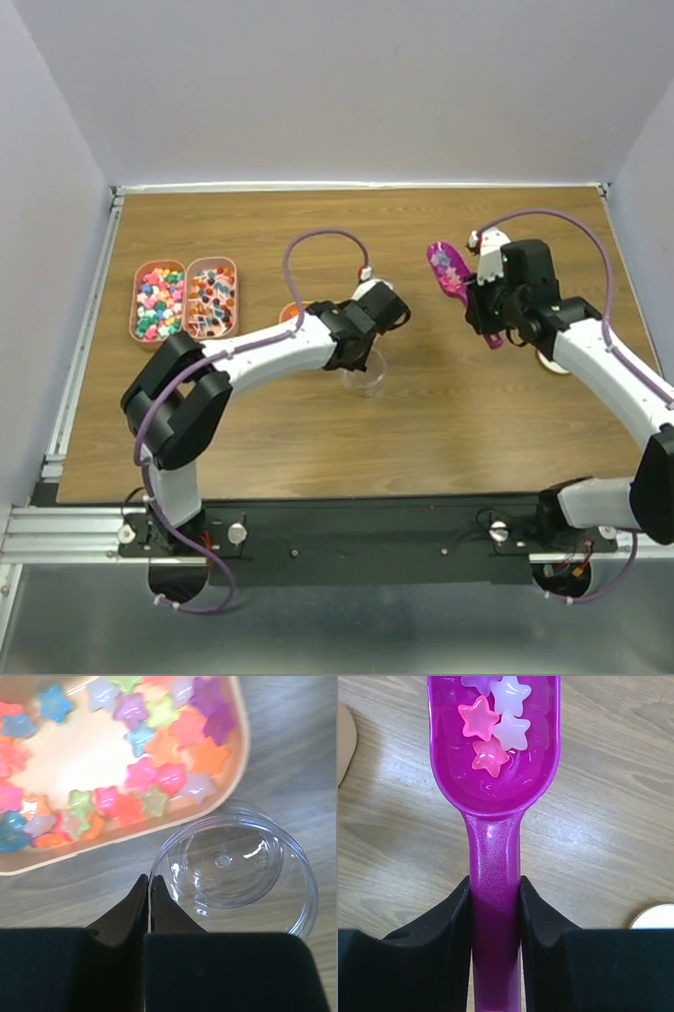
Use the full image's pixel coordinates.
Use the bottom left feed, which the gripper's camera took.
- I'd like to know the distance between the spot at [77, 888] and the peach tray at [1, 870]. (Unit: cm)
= 5.8
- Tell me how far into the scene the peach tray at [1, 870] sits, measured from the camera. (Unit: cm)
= 17.9
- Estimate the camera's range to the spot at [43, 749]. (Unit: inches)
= 7.2
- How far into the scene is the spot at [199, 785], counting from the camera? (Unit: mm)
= 172
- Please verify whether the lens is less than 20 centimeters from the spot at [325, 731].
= Yes
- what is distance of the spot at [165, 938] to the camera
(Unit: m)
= 0.033
